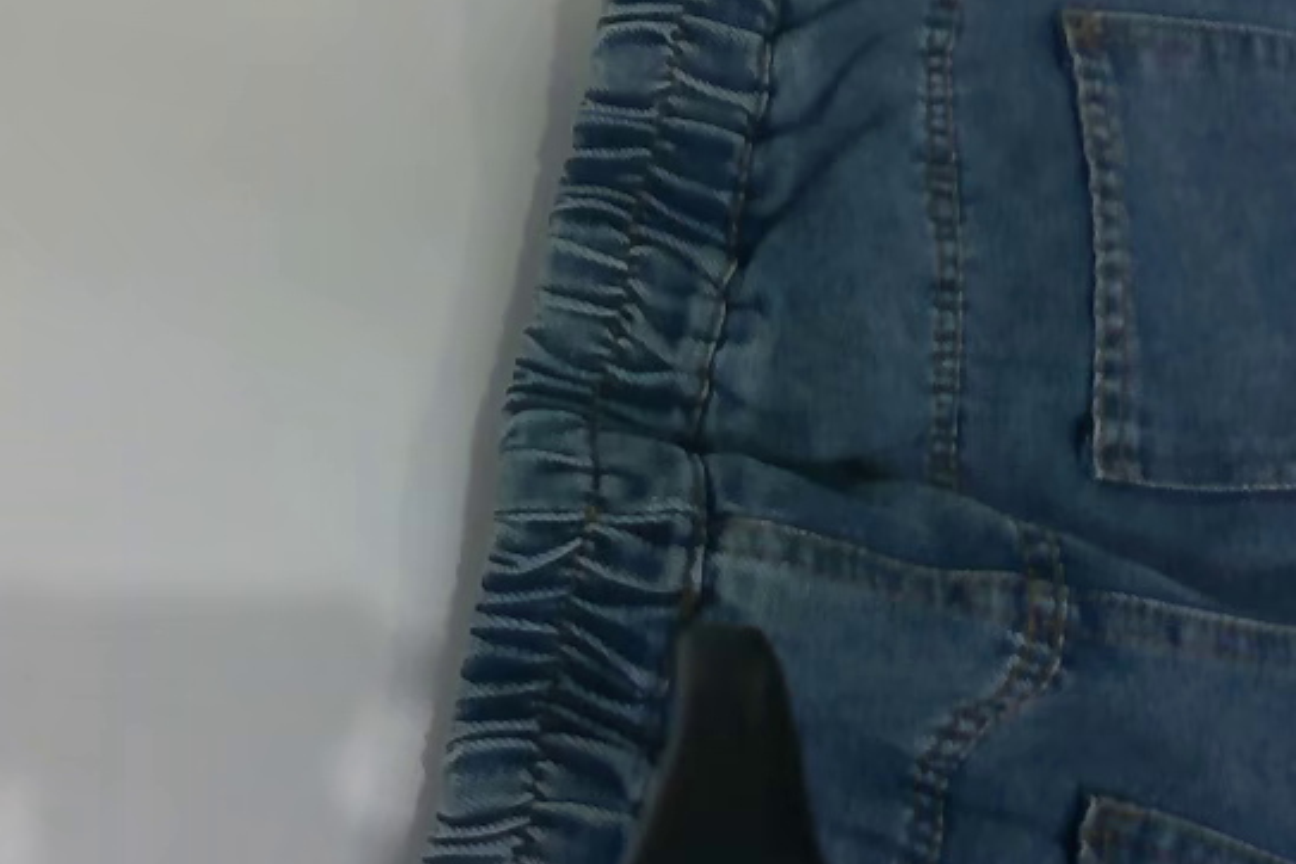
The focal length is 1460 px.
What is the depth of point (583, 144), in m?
0.301
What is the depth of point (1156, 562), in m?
0.334
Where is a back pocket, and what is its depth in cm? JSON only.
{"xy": [1187, 103], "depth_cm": 36.2}
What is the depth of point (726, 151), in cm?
31.1
